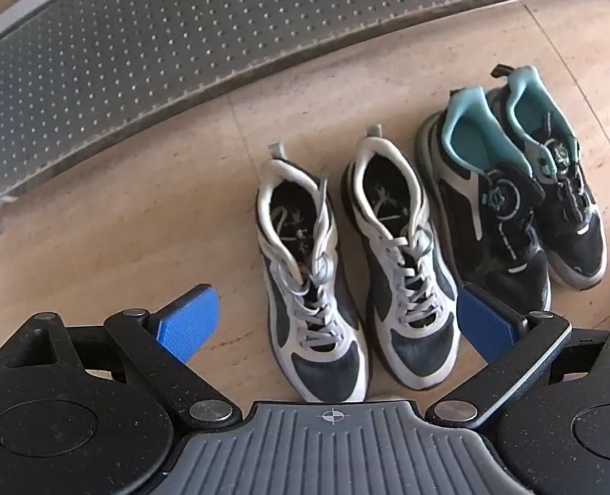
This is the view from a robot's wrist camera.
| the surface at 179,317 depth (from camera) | 4.5 inches. |
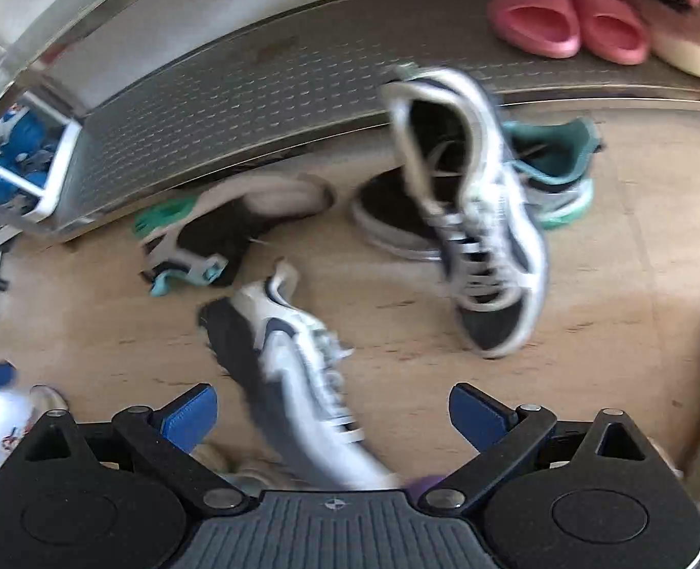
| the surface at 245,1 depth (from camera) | 18.2 inches. |
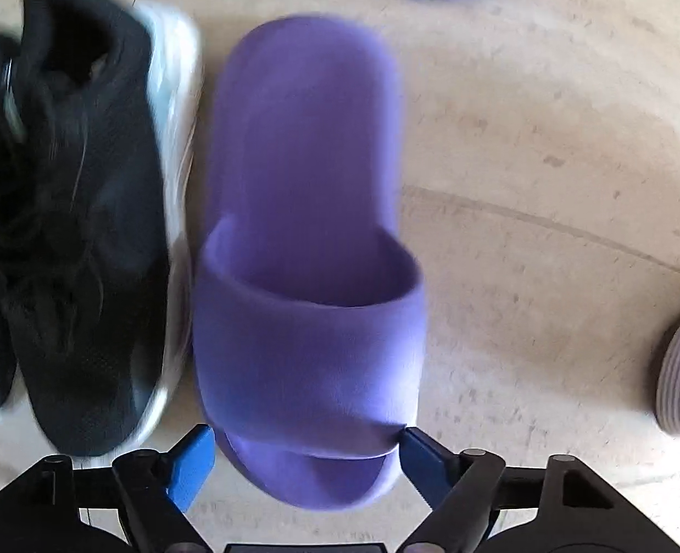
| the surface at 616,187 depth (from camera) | 7.0 inches. |
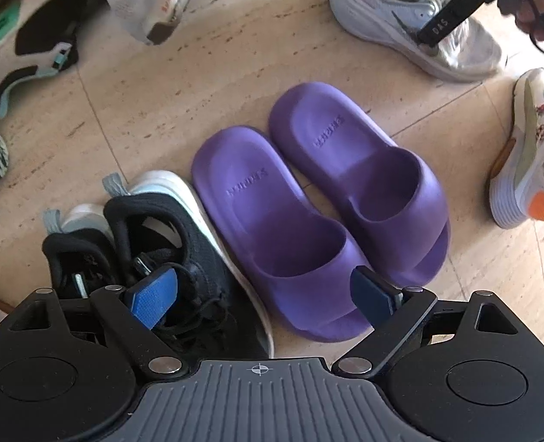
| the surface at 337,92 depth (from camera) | 11.2 inches. |
